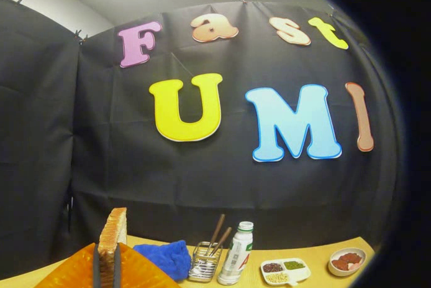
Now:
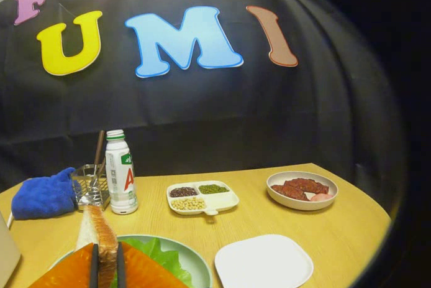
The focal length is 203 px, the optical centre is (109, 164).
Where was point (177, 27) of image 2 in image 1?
[294, 108]
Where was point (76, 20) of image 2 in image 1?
[194, 80]
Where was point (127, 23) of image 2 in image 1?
[246, 95]
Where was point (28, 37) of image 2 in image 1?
[138, 86]
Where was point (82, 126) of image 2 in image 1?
[191, 199]
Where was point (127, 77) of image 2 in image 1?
[242, 157]
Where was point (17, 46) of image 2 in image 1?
[125, 94]
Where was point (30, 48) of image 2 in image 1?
[140, 100]
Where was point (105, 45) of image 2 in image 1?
[223, 116]
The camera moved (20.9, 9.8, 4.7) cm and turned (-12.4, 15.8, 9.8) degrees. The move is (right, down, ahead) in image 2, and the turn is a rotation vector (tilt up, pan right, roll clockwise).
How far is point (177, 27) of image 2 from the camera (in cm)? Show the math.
Match in image 1: (294, 108)
Lens distortion: too large to triangulate
Depth by eye ≈ 51.5 cm
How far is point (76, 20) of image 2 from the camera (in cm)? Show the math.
Match in image 1: (194, 80)
Lens distortion: too large to triangulate
Depth by eye ≈ 64.2 cm
